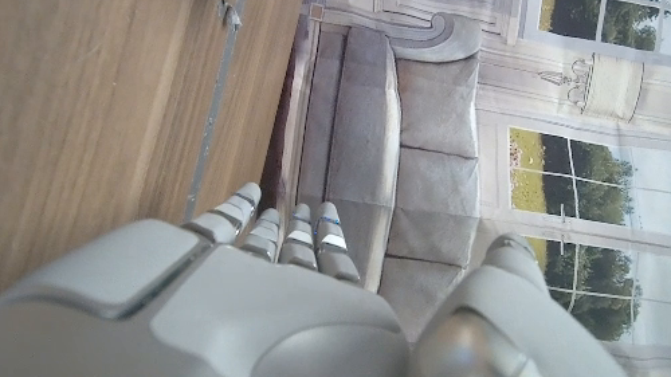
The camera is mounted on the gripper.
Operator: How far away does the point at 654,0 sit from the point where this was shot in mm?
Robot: 578
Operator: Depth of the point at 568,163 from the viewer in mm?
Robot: 551
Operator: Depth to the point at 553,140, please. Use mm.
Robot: 562
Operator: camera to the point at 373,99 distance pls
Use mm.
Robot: 546
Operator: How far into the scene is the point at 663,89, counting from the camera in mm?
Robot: 576
